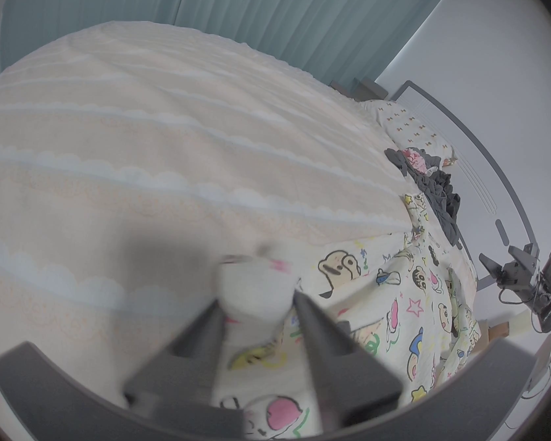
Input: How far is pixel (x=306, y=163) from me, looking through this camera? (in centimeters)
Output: 20.0 centimeters from the camera.
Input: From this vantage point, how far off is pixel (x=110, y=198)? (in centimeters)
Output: It's about 7.6 centimeters away.
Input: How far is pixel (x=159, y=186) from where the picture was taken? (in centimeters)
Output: I'd say 9.7 centimeters.
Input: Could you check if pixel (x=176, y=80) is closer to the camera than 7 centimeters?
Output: No.
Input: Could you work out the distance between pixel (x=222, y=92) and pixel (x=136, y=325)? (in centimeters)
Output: They're about 27.3 centimeters apart.
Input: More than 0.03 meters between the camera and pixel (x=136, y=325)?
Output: Yes.
